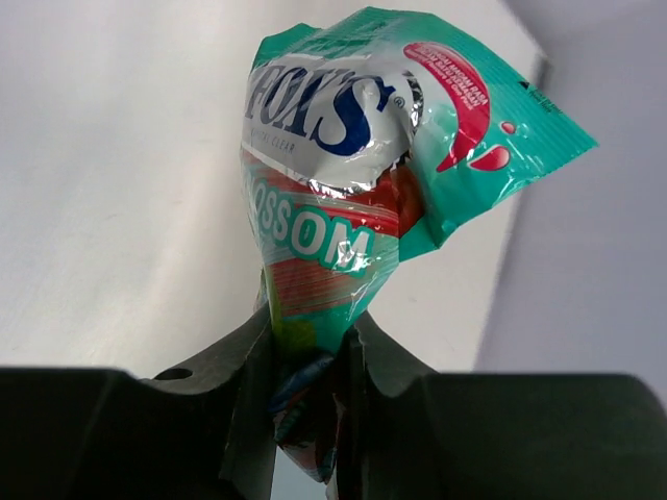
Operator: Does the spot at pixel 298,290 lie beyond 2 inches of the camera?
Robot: yes
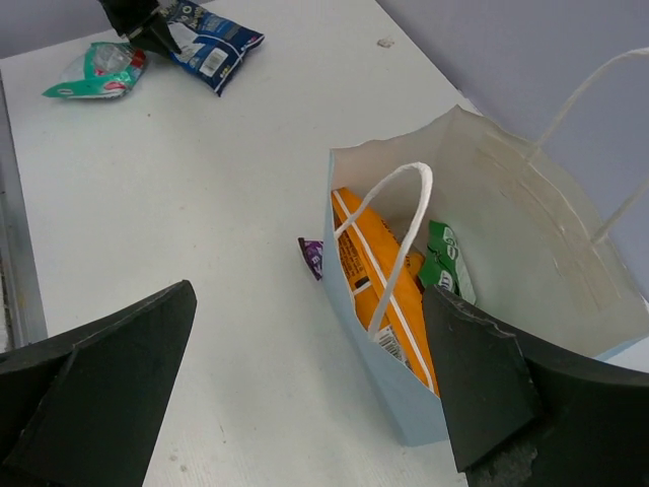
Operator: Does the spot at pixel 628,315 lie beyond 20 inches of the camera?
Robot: no
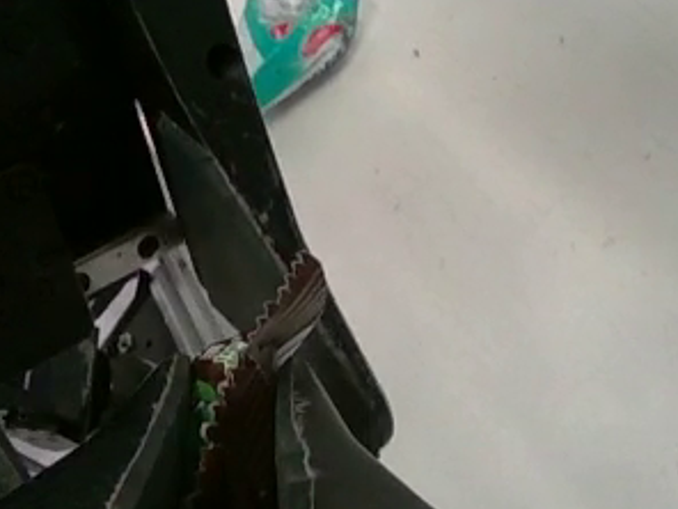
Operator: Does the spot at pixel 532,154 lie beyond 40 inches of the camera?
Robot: no
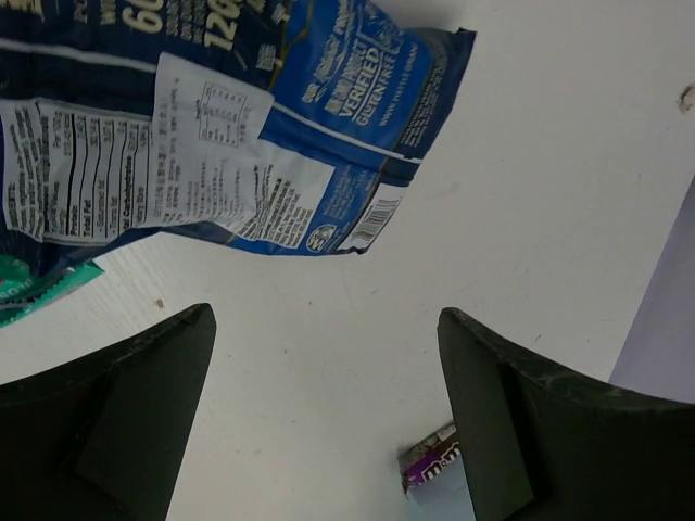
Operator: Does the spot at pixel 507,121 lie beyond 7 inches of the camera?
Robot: yes
